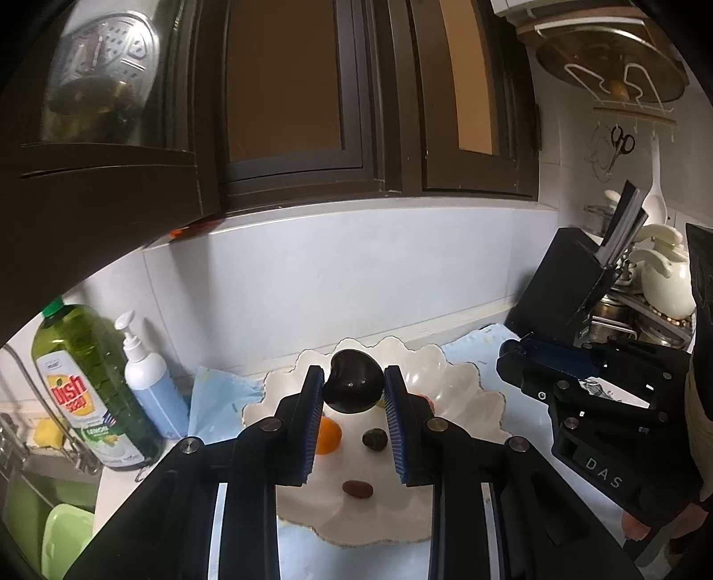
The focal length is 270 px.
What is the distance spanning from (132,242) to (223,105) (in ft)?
1.17

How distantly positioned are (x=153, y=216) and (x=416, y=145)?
39.3cm

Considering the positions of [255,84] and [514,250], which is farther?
[514,250]

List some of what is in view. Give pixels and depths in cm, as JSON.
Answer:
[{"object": "glossy dark plum", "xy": [354, 387], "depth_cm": 11.0}]

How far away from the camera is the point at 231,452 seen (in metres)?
0.07

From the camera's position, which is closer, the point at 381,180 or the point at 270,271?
the point at 270,271

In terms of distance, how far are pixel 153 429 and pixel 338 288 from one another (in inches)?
12.91

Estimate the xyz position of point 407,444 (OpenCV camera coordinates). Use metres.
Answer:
(0.016, 0.043, 0.074)

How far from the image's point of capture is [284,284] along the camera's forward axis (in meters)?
0.34

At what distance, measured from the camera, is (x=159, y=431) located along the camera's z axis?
0.27 metres

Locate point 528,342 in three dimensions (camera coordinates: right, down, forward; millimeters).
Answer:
(115, 26, 151)

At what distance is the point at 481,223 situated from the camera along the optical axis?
41.2cm

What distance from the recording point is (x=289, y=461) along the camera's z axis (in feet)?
0.23

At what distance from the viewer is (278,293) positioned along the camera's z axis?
34.0 cm

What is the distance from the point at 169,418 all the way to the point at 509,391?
0.48 meters

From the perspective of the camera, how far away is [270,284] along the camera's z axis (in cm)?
33.1

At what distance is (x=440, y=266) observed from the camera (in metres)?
0.41

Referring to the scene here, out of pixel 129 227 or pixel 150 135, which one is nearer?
pixel 129 227
